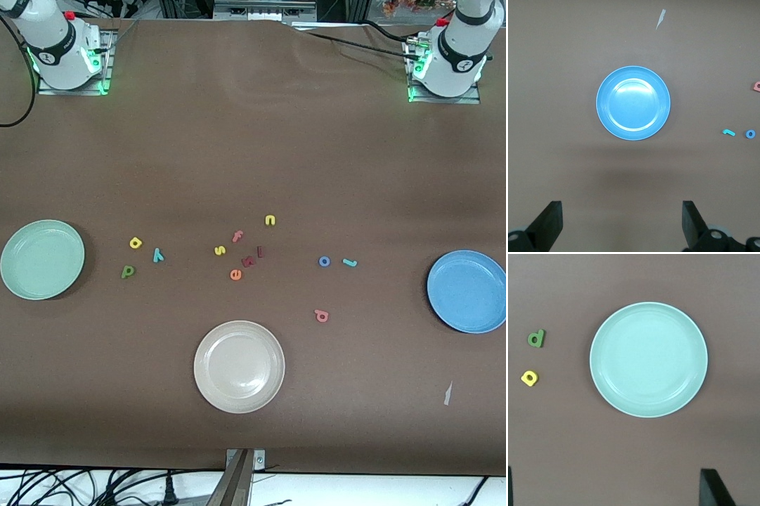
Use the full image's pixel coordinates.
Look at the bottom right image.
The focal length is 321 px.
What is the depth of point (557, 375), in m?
0.576
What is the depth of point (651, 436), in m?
0.589
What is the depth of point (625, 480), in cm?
60.5
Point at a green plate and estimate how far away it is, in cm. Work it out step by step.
Pixel: (648, 359)
Edge pixels: (589, 360), (708, 360)
Size in the image = 708 - 589 = 119 px
Actual size ≈ 20.1 cm
Depth = focal length · actual size / size in the image = 321 · 20.1 / 119 = 54.2 cm
